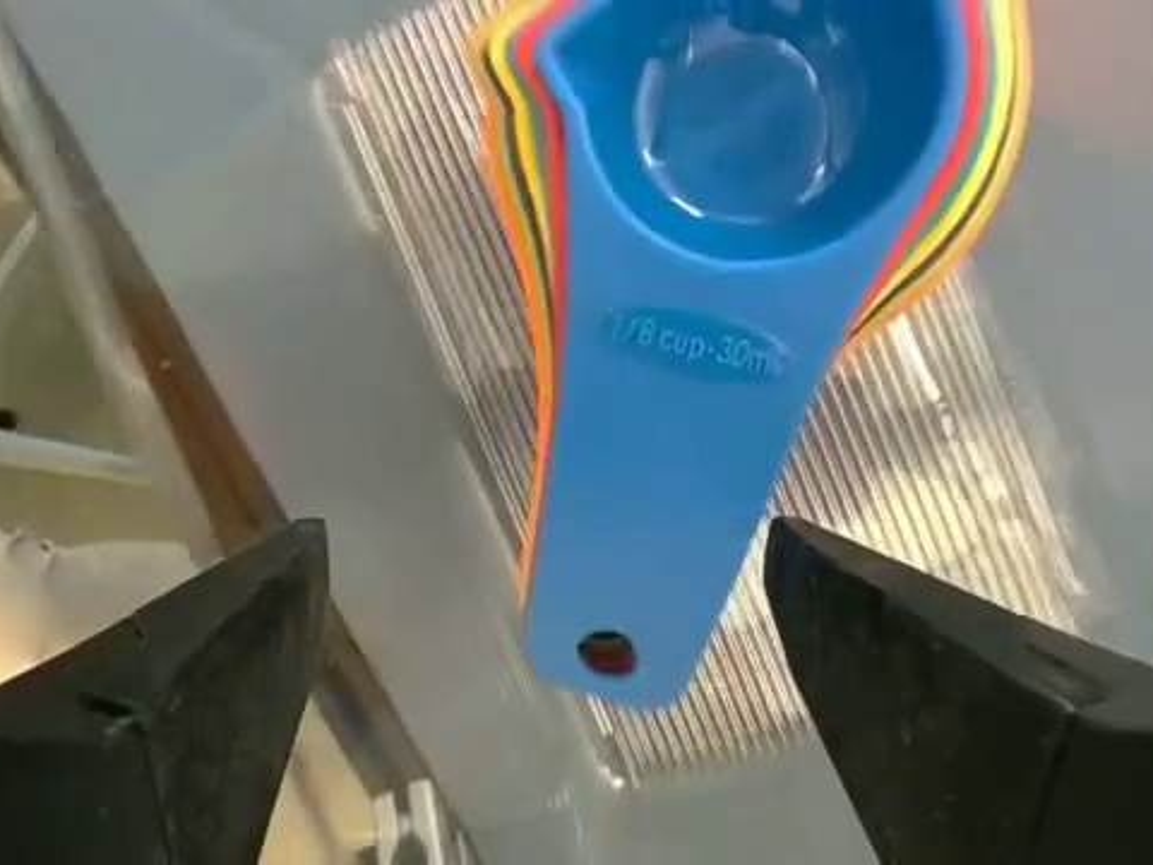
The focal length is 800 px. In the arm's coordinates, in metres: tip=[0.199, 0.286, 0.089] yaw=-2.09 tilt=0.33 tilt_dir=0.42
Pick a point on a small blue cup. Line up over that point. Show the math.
Small blue cup: pixel (726, 179)
Where the gripper would land: (585, 557)
Gap right in the picture ≈ 0.018 m
Gap up in the picture ≈ 0.053 m
Picture right, in the arm's axes = (cos(yaw), sin(yaw)) = (cos(-2.09), sin(-2.09)) = (-0.496, -0.868)
Picture up, in the arm's axes = (-sin(yaw), cos(yaw)) = (0.868, -0.496)
Move = gap right × picture right + gap up × picture up = 0.018 × (-0.496, -0.868) + 0.053 × (0.868, -0.496) = (0.037, -0.042) m
New position = tip + move = (0.199, 0.286) + (0.037, -0.042) = (0.236, 0.244) m
Length of the move = √(0.037² + (-0.042)²) = 0.056 m
Already lined up (within 0.02 m)? 0.056 ≥ 0.02, so no
